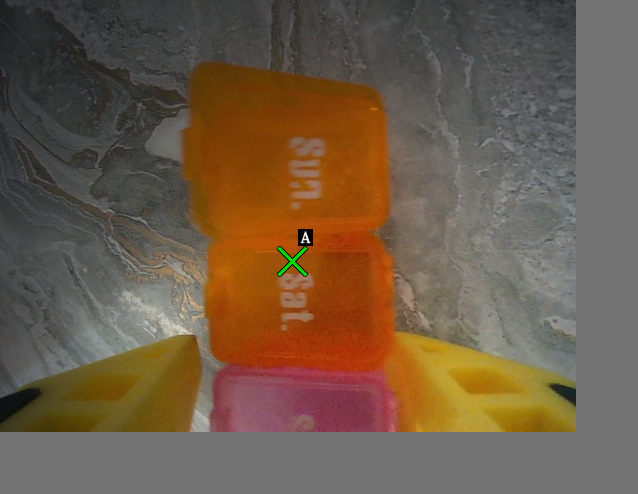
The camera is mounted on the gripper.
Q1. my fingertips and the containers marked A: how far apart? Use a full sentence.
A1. From the fingertips, the distance to the containers marked A comes to 3.4 cm.

